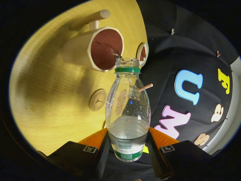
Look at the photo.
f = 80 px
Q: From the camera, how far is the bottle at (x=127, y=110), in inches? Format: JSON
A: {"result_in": 3.6}
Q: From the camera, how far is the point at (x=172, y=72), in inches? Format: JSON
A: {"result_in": 23.4}
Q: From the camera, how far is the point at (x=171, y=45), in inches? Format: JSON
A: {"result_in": 23.9}
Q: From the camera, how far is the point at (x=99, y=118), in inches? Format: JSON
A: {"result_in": 12.8}
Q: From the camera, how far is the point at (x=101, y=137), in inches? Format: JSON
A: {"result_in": 3.9}
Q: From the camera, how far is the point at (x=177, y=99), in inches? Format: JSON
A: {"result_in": 21.8}
